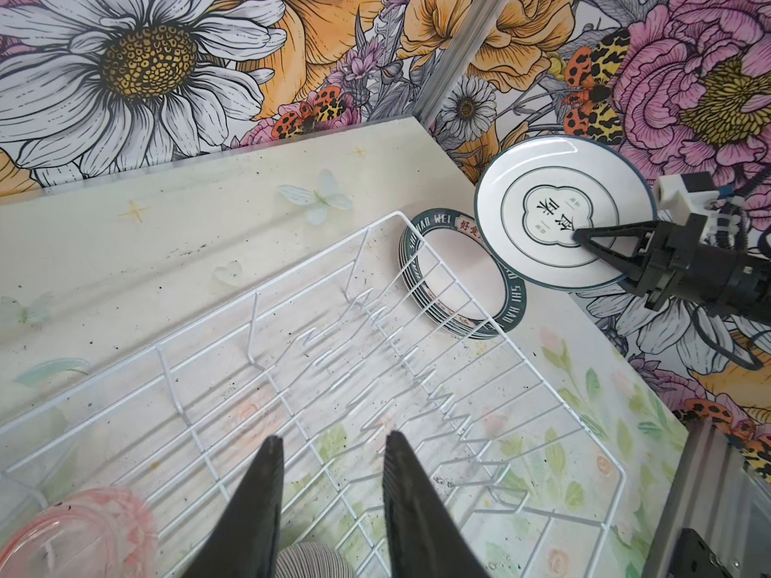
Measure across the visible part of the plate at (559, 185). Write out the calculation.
Physical span ~ 18.2 cm
Opposite edges: (523, 277), (598, 144)
Span in the image = sqrt((598 - 523)**2 + (277 - 144)**2) = 153 px
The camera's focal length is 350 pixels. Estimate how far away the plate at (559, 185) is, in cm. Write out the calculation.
Distance = focal length * physical span / span in the image = 350 * 18.2 / 153 = 41.6 cm
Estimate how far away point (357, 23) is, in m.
0.508
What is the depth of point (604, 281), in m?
0.394
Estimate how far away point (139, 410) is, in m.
0.325
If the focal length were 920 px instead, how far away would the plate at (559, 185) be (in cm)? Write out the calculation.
Distance = focal length * physical span / span in the image = 920 * 18.2 / 153 = 109.4 cm
